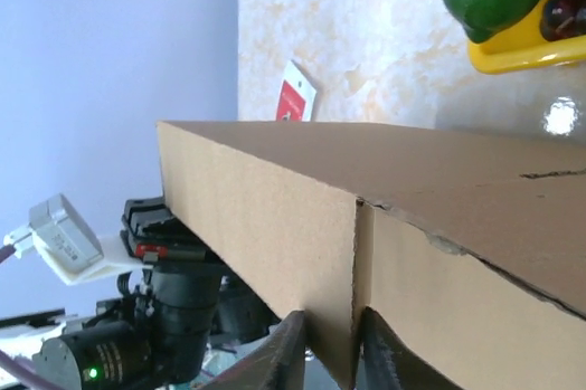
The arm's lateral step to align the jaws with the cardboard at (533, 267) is forty-six millimetres to the right.
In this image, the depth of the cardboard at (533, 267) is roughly ninety-nine millimetres.
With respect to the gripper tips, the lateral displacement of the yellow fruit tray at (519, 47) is one hundred twenty-one millimetres to the right.
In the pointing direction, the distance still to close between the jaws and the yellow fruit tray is two hundred fifteen millimetres.
